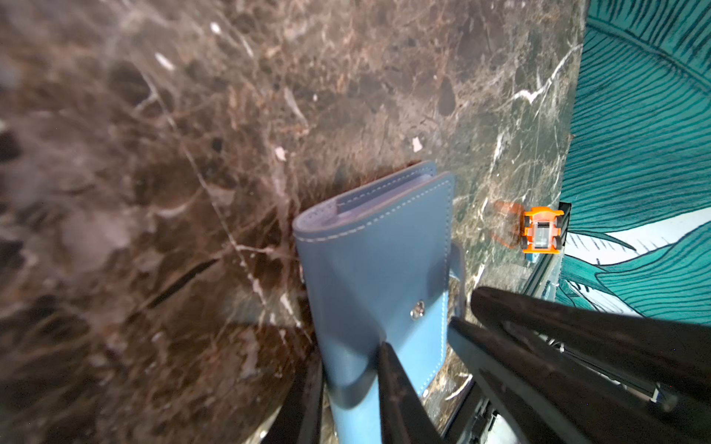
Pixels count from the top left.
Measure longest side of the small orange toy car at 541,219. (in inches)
1.8

